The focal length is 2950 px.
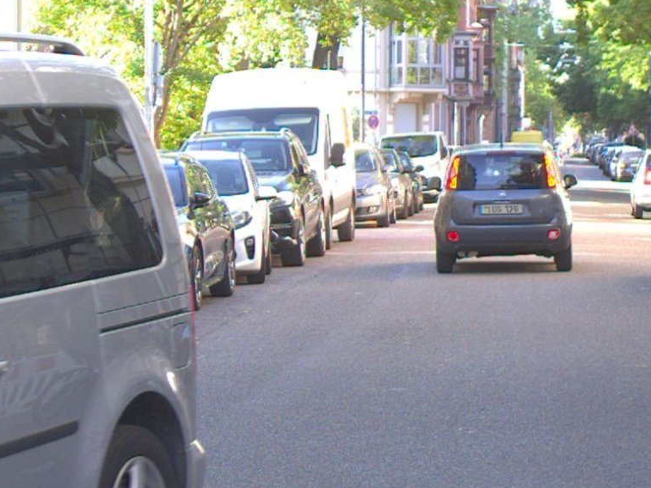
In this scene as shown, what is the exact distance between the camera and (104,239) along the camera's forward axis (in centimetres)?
895

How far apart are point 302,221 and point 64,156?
91.7ft

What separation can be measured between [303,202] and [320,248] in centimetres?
62

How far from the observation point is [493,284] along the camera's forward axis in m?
31.2

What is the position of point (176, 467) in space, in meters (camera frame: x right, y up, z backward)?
(-0.47, -0.70, -9.34)

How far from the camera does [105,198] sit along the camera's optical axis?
29.1ft

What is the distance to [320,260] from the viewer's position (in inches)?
1464

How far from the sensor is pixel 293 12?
6470 centimetres

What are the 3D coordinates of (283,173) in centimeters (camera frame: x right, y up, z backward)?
(-50, 82, -3497)

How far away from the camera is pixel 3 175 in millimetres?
8508

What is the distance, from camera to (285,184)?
110ft

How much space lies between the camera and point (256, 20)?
5938 cm

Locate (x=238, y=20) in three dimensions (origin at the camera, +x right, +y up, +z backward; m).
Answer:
(-1.75, 4.49, -59.35)

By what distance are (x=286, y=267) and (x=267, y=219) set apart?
572 millimetres

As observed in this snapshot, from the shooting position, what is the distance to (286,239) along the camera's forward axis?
3255 cm
